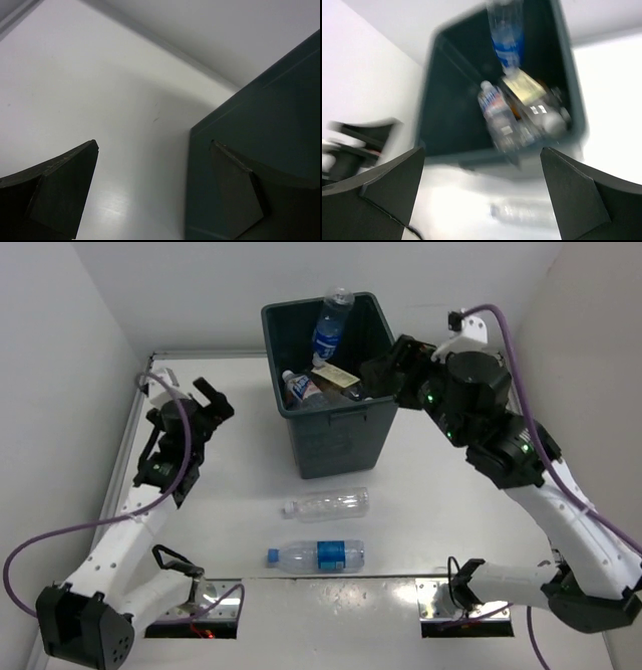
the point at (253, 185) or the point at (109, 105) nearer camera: point at (253, 185)
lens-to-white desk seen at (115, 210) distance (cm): 35.3
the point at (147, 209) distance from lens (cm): 37.6
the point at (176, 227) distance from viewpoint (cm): 38.7
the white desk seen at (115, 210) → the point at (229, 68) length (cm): 52.0
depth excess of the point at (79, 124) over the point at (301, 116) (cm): 16.6
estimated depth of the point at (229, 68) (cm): 62.3
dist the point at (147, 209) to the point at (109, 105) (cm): 22.6
